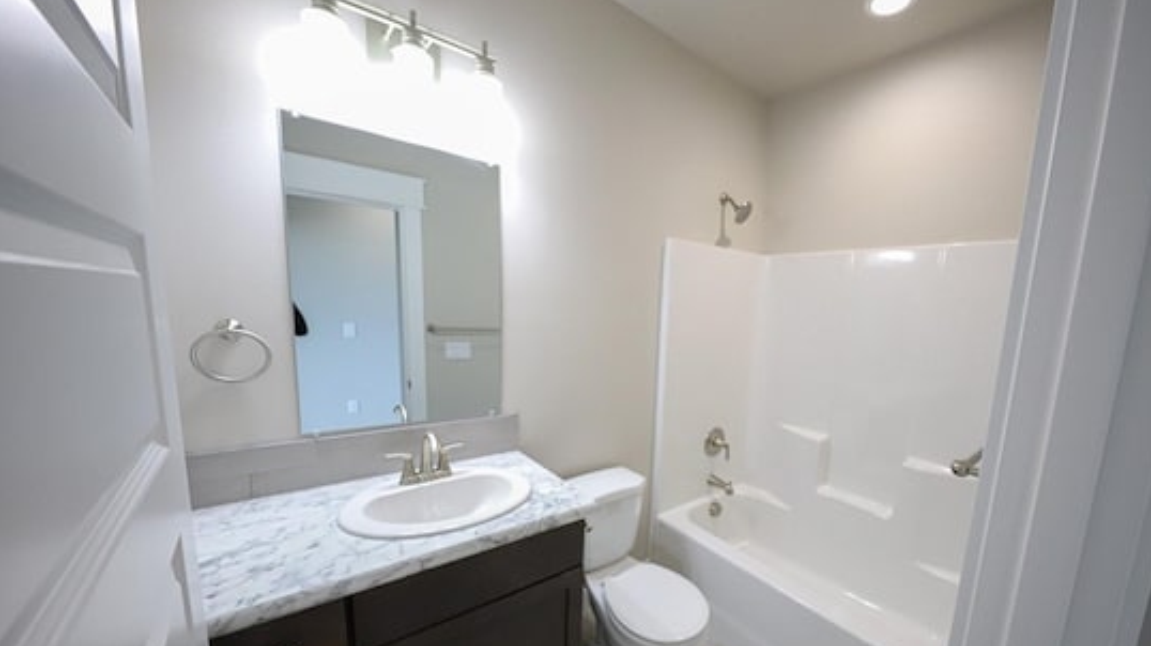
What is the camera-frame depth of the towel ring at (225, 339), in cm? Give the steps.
Edge pixels: (188, 352), (273, 352)
True span parallel to the image plane ≈ 21.3 cm
Span in the image = 273 − 188 = 85 px
Focal length ≈ 460 px
Depth = focal length × true span ÷ span in the image = 460 × 21.3 ÷ 85 = 115.3 cm
